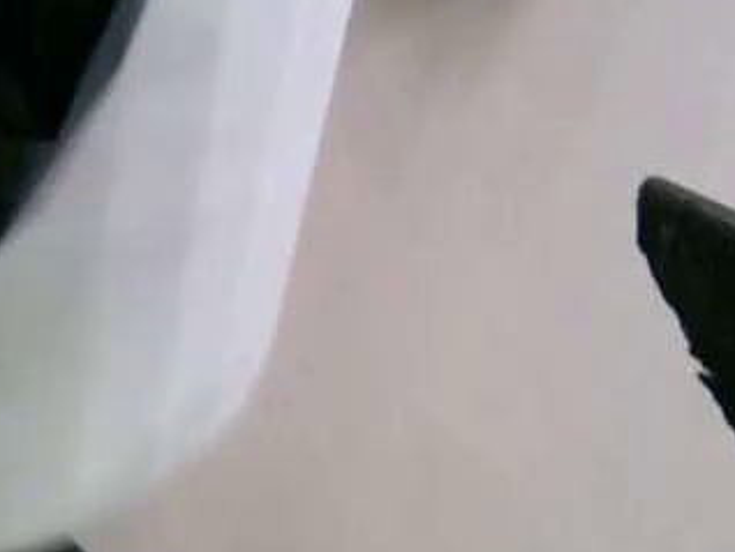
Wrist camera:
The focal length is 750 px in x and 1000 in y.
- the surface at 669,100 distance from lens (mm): 408
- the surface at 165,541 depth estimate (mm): 452
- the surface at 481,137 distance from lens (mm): 415
